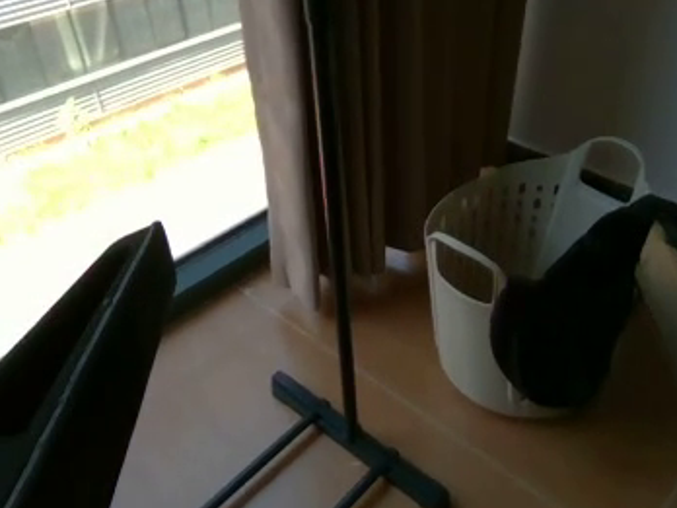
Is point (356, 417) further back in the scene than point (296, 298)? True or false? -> false
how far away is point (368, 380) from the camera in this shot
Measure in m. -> 1.29 meters
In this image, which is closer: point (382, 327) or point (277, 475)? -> point (277, 475)
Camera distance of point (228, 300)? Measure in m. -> 1.50 meters
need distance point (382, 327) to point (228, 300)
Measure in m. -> 0.37 meters
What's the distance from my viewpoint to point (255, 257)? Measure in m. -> 1.57 meters
